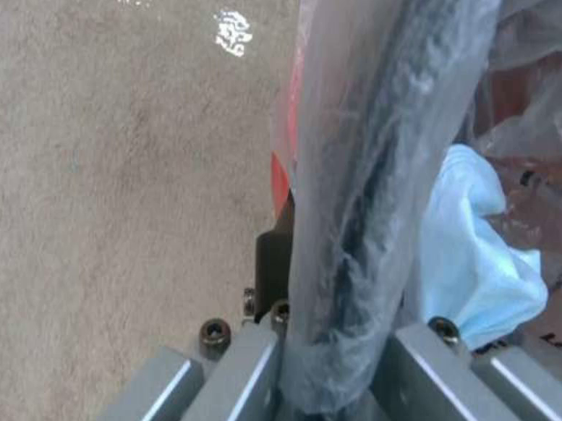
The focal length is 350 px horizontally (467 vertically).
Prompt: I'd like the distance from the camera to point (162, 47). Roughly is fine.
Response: 45 cm

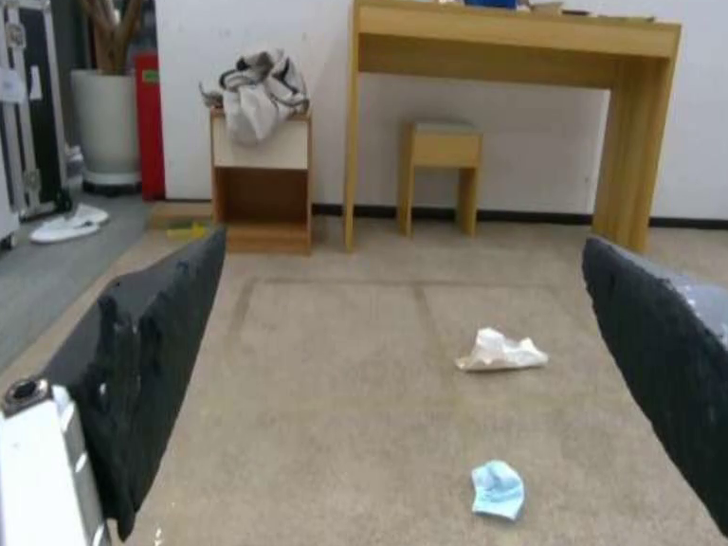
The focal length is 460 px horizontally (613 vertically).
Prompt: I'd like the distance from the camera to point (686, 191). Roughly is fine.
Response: 253 cm

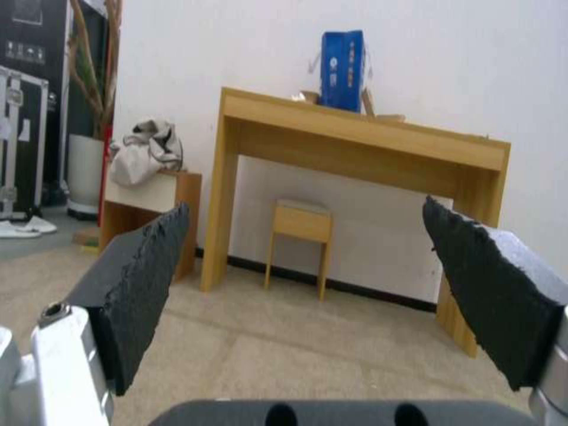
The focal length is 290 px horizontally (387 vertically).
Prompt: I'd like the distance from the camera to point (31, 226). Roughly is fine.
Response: 177 cm

